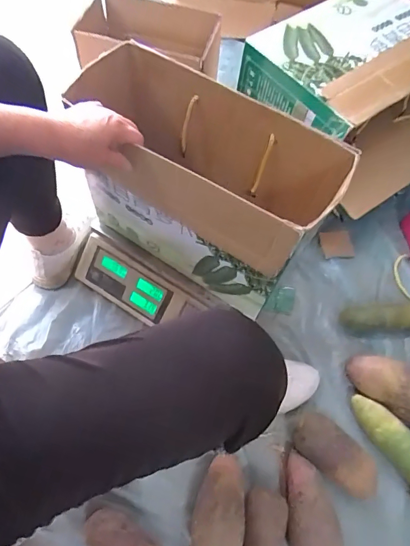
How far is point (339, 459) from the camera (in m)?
0.624
